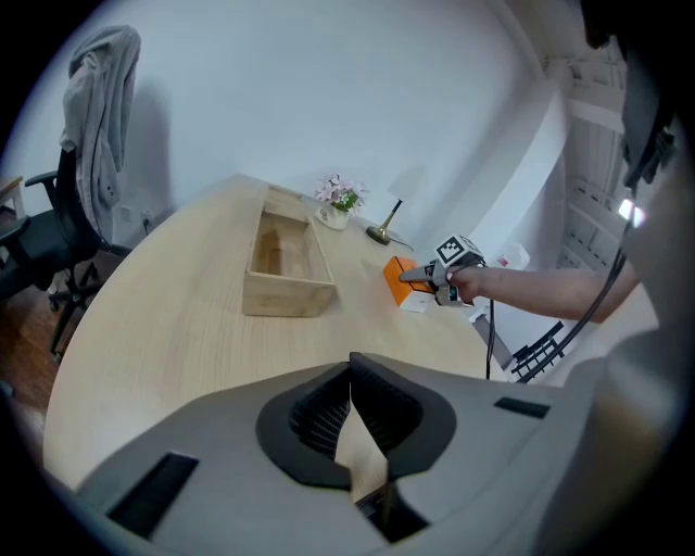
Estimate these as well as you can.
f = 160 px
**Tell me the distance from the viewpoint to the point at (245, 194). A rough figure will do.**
19 inches

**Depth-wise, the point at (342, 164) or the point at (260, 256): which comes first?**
the point at (260, 256)

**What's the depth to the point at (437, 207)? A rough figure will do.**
41 inches

